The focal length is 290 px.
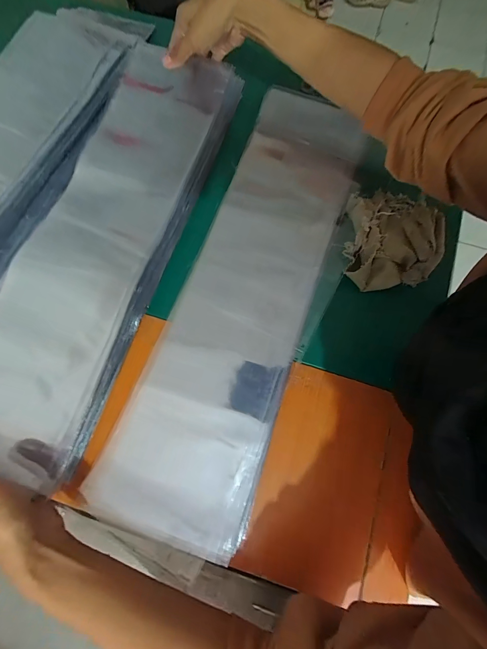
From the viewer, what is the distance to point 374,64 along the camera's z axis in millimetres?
308

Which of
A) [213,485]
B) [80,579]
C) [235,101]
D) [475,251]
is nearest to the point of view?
[80,579]

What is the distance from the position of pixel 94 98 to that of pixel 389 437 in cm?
60.0

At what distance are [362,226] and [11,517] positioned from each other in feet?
1.448

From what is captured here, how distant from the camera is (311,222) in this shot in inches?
14.89

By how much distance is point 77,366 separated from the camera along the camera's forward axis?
0.311 metres

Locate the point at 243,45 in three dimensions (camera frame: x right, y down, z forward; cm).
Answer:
(0.0, -33.9, 34.7)

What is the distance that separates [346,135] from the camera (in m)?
0.382

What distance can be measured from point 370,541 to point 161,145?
1.708 feet

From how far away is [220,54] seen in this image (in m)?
0.385

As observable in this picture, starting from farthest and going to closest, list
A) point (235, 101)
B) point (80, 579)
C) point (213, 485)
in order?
point (235, 101)
point (213, 485)
point (80, 579)

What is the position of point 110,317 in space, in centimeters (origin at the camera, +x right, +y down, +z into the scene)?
(-14.9, -0.8, 32.2)

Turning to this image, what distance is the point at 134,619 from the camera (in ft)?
0.725

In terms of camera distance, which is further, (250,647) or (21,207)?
(21,207)

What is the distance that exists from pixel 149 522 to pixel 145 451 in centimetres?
6.6

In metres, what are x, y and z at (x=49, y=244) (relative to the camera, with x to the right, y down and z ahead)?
(-0.228, -0.094, 0.336)

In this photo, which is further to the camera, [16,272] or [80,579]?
[16,272]

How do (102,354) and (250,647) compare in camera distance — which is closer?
(250,647)

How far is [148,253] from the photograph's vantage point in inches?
13.21

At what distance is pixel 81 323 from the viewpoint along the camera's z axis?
0.318 meters

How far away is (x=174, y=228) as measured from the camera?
0.364 m

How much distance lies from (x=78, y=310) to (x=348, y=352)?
0.367 metres

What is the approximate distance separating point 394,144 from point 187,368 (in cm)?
32.3
